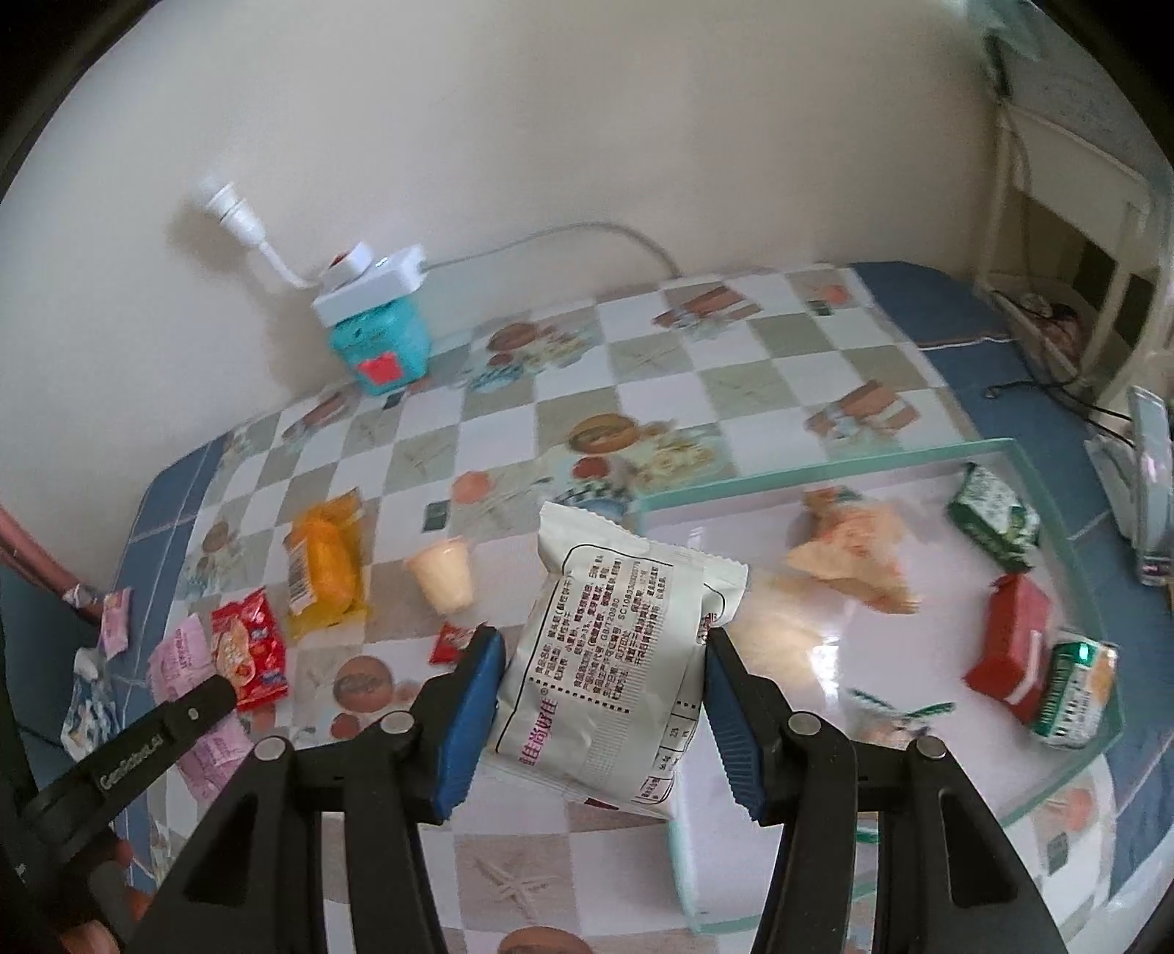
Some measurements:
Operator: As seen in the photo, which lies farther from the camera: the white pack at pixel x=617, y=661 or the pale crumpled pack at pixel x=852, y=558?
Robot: pale crumpled pack
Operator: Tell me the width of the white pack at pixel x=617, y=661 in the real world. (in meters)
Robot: 0.048
